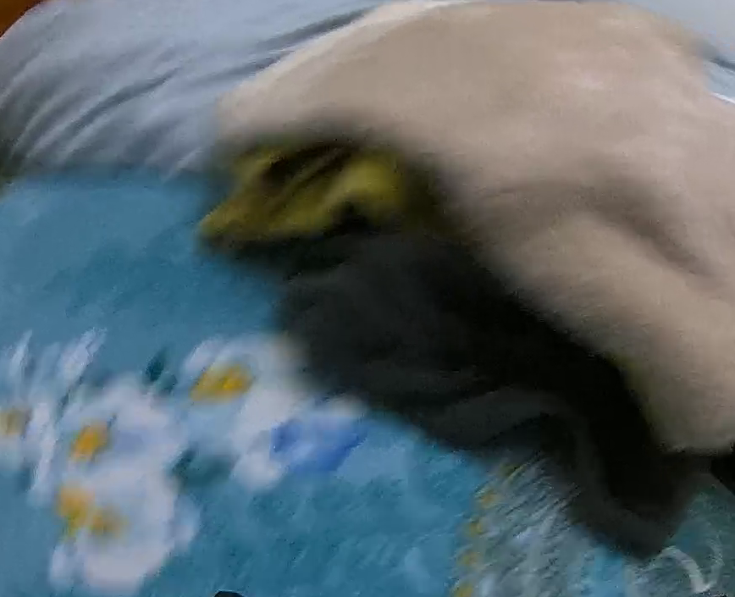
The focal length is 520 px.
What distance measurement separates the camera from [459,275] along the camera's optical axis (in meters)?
0.206

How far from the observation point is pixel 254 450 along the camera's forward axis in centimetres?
22.9

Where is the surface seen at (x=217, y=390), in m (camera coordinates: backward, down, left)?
(-0.252, 0.043, 0.077)

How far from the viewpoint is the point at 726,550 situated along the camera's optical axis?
0.567 ft

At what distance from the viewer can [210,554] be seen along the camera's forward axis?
197 mm

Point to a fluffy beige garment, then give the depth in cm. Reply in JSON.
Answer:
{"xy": [610, 186], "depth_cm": 17.2}

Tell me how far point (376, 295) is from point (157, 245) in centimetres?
18.7

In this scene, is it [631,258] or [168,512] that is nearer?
[631,258]

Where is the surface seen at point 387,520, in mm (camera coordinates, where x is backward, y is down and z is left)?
(-202, 92, -6)

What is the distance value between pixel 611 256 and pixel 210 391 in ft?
0.641

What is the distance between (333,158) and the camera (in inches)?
9.33

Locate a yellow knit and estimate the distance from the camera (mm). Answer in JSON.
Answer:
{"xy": [314, 186], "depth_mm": 244}

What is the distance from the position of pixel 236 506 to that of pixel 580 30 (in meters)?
0.288

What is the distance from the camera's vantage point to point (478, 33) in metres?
0.239

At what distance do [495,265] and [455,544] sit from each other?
11.4 centimetres

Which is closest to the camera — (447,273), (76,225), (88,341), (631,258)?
(631,258)

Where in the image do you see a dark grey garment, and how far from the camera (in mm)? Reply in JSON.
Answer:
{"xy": [459, 364], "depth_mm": 214}

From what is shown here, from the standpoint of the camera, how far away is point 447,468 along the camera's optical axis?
0.216 m

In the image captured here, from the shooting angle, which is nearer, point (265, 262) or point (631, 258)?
point (631, 258)

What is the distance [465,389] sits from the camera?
8.45 inches
